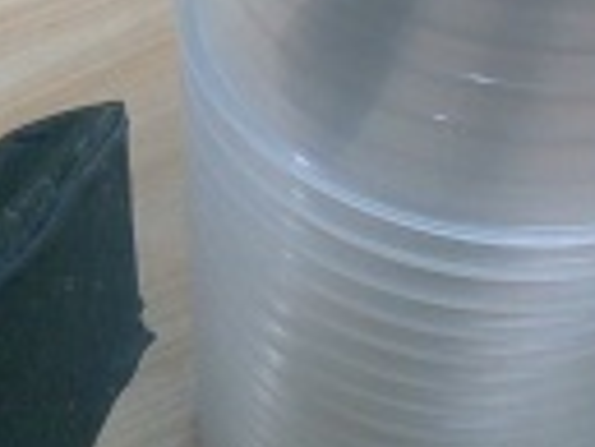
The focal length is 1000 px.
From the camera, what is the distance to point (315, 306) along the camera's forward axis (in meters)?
0.107

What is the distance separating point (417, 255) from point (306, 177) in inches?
0.50

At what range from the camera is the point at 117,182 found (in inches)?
3.82

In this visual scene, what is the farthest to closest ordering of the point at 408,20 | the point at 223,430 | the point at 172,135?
the point at 172,135 → the point at 223,430 → the point at 408,20

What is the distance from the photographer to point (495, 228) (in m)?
0.092

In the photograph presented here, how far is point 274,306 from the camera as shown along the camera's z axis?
0.370 feet

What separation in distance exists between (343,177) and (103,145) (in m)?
0.022

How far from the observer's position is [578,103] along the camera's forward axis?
0.084 m

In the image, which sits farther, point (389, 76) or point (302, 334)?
point (302, 334)

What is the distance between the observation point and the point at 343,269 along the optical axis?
0.330 feet

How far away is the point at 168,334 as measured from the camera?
0.624 ft

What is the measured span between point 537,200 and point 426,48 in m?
0.018

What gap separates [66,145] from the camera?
0.304 ft

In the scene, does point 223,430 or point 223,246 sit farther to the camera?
point 223,430

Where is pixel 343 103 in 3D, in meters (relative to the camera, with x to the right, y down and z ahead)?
(0.004, -0.011, 0.089)

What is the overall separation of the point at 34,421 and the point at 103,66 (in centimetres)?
16.7

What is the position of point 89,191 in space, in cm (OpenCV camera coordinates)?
(-1.8, -0.3, 9.0)

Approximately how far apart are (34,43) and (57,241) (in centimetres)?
17.0

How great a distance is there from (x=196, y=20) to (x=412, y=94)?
0.095 feet

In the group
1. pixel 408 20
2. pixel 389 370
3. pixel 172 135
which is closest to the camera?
pixel 408 20

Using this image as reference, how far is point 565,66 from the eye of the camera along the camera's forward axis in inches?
3.23

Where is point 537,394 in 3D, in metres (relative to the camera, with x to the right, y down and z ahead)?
(0.027, 0.019, 0.110)

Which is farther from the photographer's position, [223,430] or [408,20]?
[223,430]
